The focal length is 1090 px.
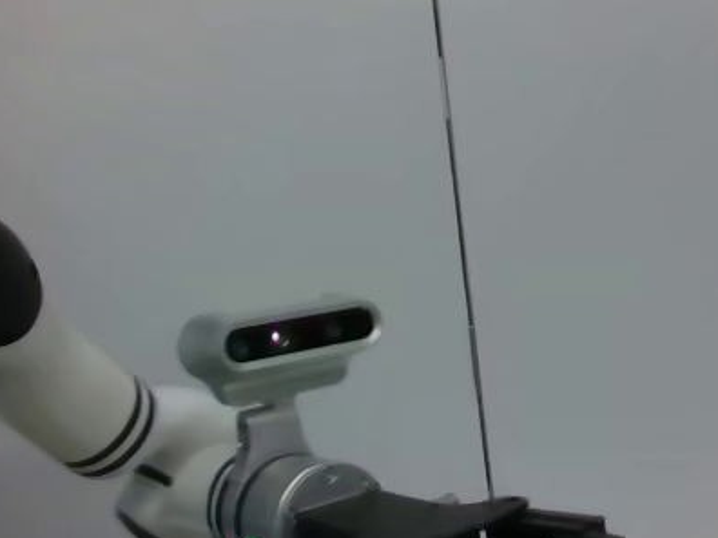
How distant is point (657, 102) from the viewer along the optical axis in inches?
31.55

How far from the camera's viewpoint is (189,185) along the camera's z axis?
0.81 m

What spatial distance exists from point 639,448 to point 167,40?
1.515ft

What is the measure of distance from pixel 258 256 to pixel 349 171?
0.09 m

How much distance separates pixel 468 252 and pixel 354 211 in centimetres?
9.0

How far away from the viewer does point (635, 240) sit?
81.2cm

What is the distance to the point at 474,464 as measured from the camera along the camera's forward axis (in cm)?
82.8

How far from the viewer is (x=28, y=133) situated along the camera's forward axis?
80.0 cm

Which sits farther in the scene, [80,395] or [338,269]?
[338,269]

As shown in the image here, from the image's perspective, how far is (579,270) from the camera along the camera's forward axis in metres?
0.81

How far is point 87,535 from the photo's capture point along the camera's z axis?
32.71 inches

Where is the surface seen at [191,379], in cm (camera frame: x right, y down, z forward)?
(-12.3, 8.2, 81.7)

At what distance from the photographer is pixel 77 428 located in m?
0.52

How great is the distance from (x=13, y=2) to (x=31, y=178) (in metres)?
0.12

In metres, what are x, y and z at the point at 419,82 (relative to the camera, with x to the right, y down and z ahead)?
(0.044, -0.136, 0.798)

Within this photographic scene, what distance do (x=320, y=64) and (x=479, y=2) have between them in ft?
0.41

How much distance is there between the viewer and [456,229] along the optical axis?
0.81 meters

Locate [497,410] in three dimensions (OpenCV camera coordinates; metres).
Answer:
(0.105, 0.107, 0.824)

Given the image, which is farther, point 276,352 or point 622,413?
point 622,413

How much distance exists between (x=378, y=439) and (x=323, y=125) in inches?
9.35
